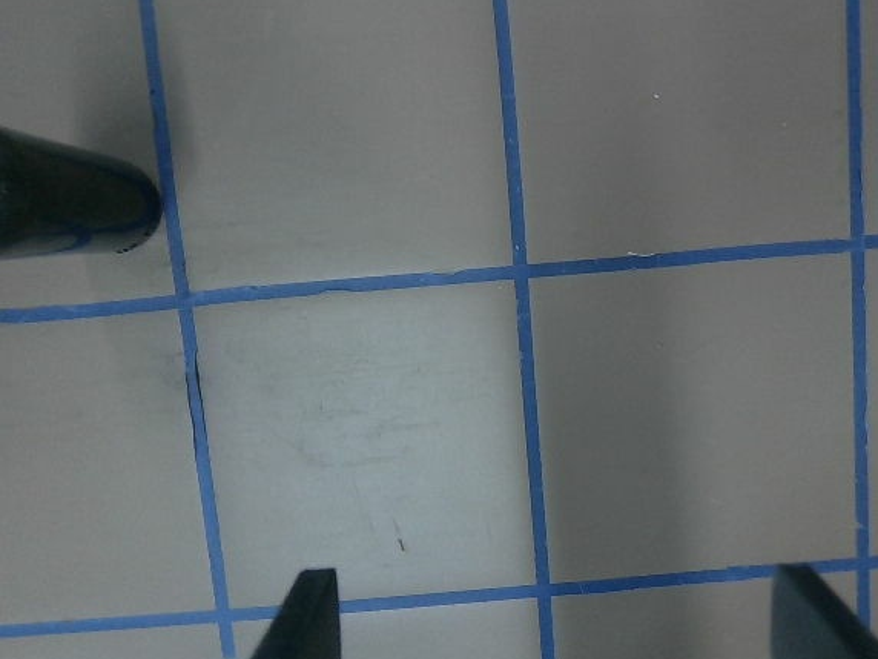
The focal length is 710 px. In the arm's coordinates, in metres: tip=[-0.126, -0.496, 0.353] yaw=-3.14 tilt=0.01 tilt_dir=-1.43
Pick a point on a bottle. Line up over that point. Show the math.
Bottle: pixel (69, 198)
Going straight down, the gripper lands at: (513, 359)
Gap right in the picture ≈ -0.248 m
Gap up in the picture ≈ 0.107 m
Picture right, in the arm's axes = (cos(yaw), sin(yaw)) = (cos(-3.14), sin(-3.14)) = (-1.000, -0.002)
Picture up, in the arm's axes = (-sin(yaw), cos(yaw)) = (0.002, -1.000)
Move = gap right × picture right + gap up × picture up = -0.248 × (-1.000, -0.002) + 0.107 × (0.002, -1.000) = (0.248, -0.107) m
New position = tip + move = (-0.126, -0.496) + (0.248, -0.107) = (0.122, -0.603) m
Length of the move = √(0.248² + (-0.107)²) = 0.270 m
Already lined up (within 0.02 m)? 0.270 ≥ 0.02, so no
